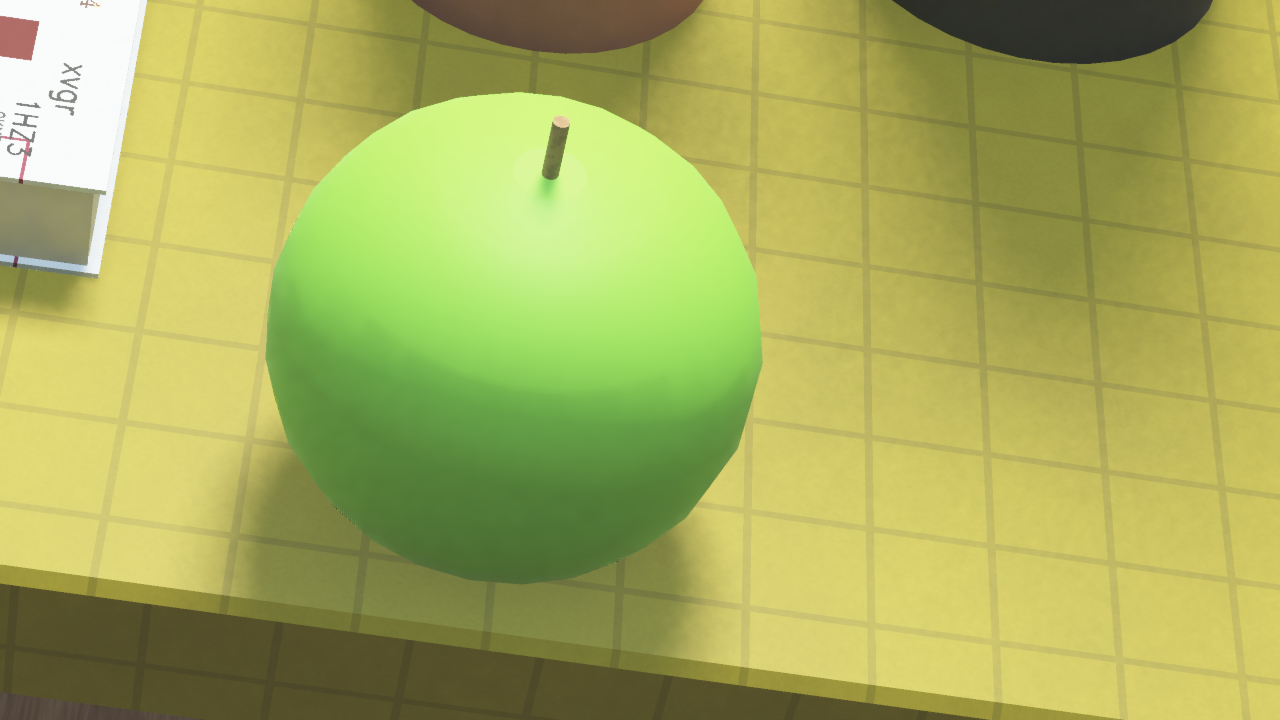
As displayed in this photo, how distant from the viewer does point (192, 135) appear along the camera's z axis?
0.59m

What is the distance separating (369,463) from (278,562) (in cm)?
3.9

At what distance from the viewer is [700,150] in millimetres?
607

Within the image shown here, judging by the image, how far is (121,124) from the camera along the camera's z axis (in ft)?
1.92

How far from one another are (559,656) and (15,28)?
0.14 metres

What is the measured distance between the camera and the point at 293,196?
582mm

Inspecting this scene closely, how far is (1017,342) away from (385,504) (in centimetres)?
13.5

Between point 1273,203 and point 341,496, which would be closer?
point 341,496

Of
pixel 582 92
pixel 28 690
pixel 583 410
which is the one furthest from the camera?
pixel 582 92

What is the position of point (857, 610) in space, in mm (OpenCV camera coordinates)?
(34, 39, 542)

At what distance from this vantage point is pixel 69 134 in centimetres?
55.5

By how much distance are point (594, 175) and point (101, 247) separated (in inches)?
4.10

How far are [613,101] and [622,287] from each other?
12.6 cm

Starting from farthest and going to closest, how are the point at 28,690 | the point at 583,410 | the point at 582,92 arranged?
the point at 582,92, the point at 28,690, the point at 583,410

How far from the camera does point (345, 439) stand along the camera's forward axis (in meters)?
0.50

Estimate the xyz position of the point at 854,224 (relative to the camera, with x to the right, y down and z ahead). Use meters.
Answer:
(0.037, -0.023, 0.601)

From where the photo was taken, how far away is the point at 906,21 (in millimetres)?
641

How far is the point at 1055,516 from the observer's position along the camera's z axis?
1.847 ft

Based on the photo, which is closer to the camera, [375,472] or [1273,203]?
[375,472]

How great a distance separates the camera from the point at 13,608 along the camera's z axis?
523 mm

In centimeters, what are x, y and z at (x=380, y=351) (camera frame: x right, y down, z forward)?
(-3.6, -0.1, 49.0)

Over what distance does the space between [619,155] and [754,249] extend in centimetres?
9.1

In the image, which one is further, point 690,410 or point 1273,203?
point 1273,203
